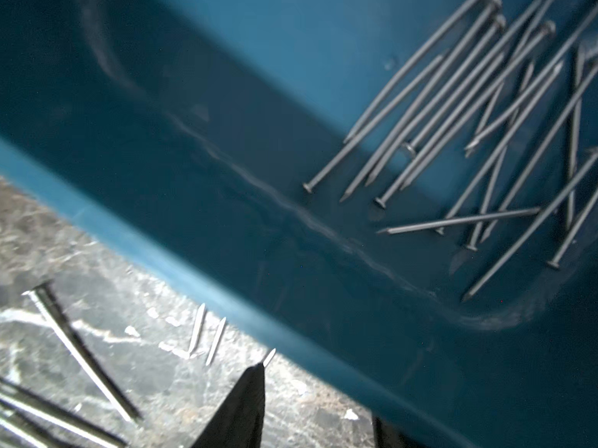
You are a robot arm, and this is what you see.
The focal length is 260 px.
The approach-axis offset between the TCP and the nail @ <597, 151> is 48 millimetres.
In the camera picture, the jaws need to travel toward the nail @ <597, 151> by going up.
The nail @ <597, 151> lies to the gripper's right.
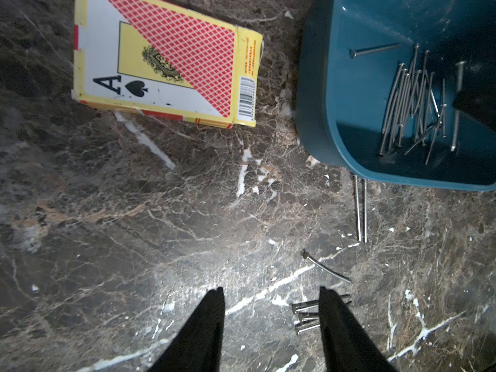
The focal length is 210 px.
The approach-axis offset between the TCP and the storage box @ <163, 61> is 89 millimetres.
In the camera picture, the jaws need to travel toward the storage box @ <163, 61> by going up.
The storage box @ <163, 61> lies to the gripper's left.
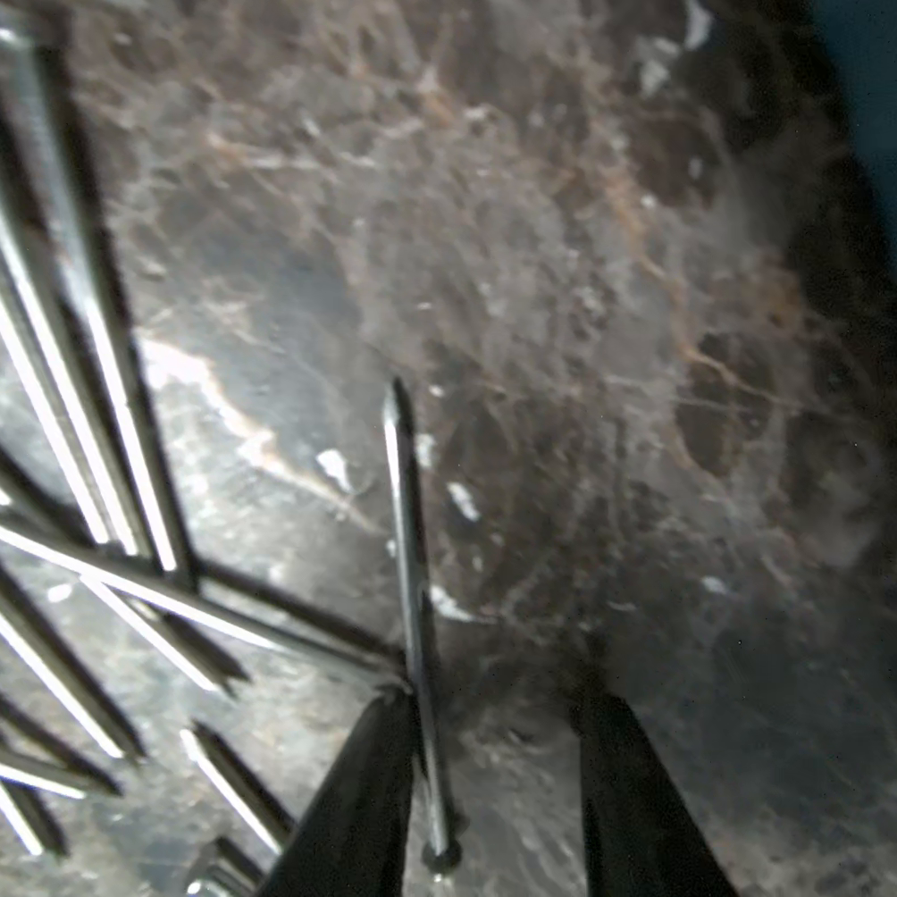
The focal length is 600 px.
In the camera picture, the jaws need to travel toward the nail @ <441, 854> by going down.
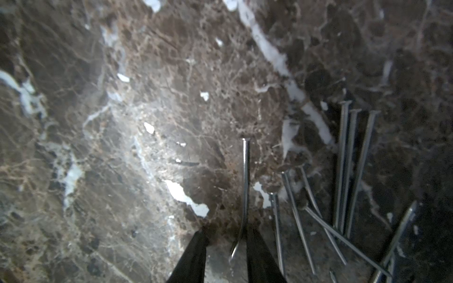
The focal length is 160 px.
In the camera picture, the jaws need to travel toward the nail @ <285, 177> by going up.
